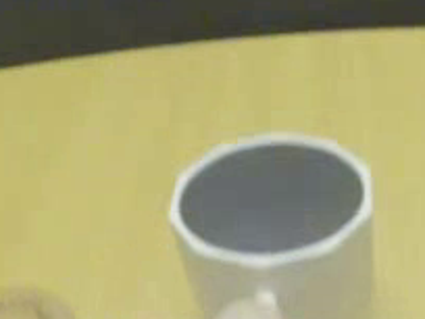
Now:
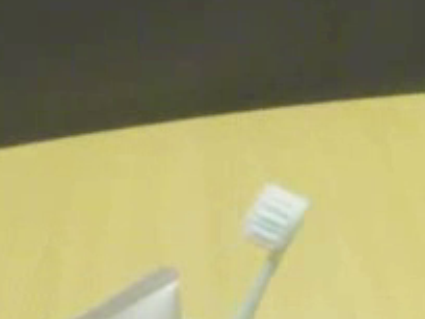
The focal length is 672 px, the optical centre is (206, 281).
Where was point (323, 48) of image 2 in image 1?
out of view
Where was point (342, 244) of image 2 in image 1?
out of view
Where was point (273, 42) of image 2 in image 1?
out of view
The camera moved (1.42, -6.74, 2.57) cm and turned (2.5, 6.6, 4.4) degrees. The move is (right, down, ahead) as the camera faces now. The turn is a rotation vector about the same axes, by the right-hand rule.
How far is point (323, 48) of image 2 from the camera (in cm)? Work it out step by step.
Match in image 1: out of view, so can't triangulate
Depth ≈ 53.9 cm
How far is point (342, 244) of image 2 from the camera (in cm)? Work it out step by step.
Match in image 1: out of view, so can't triangulate
Depth ≈ 39.2 cm
